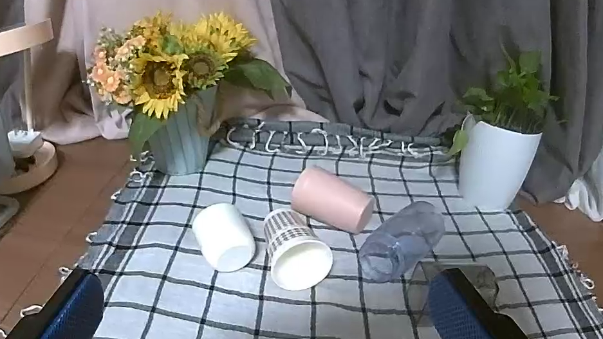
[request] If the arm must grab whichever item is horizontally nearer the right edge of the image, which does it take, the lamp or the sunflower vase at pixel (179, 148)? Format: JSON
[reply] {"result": "the sunflower vase"}
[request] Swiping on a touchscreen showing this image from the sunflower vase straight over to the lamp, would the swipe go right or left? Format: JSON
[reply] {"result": "left"}
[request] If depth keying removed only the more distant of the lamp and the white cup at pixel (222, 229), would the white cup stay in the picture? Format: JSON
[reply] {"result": "yes"}
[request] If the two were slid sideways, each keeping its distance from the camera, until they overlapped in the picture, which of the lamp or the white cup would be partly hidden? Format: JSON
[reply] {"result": "the lamp"}
